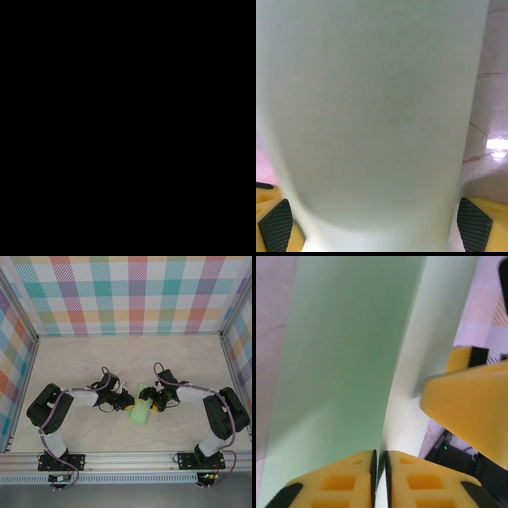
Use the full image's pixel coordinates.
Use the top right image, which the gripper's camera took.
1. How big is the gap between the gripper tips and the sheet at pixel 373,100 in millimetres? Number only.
46
